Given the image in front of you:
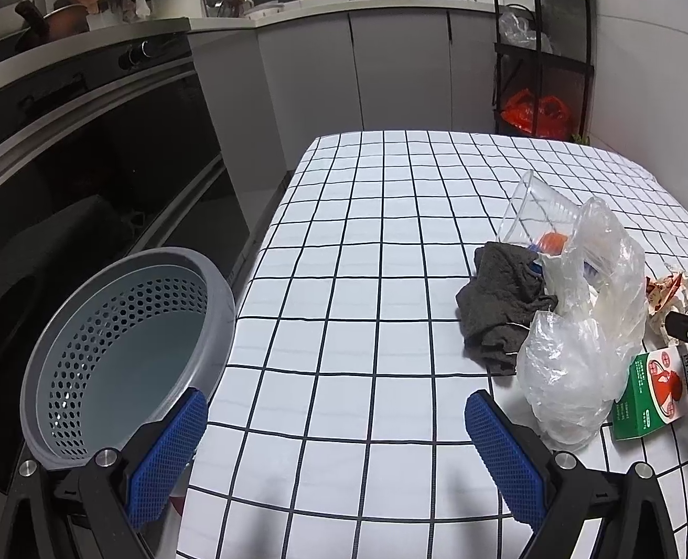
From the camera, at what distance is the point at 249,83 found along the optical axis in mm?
929

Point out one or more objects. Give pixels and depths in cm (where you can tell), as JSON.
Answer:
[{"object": "grey perforated basket", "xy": [127, 349], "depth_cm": 35.8}, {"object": "black rack", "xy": [541, 55]}, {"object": "clear plastic bag", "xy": [578, 328]}, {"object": "dark grey rag", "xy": [502, 302], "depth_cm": 19.6}]

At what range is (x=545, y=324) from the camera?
0.131 metres

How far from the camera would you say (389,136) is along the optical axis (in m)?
0.522

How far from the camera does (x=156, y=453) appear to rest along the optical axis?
66 millimetres

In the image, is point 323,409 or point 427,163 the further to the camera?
point 427,163

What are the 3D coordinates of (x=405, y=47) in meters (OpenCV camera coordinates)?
(0.224, -0.847, 0.938)

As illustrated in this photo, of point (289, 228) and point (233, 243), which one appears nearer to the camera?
point (289, 228)

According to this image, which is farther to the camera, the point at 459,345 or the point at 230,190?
the point at 230,190

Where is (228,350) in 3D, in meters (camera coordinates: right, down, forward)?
(-0.087, 0.053, 0.230)

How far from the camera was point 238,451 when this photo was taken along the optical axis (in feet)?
0.565

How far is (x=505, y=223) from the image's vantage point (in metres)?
0.310

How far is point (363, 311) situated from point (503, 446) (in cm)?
17.6

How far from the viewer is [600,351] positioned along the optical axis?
0.401 feet

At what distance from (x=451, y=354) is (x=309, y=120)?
1.215m

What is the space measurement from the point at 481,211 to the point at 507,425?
296mm

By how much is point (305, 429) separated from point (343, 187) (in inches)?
12.19

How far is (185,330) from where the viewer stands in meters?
0.389
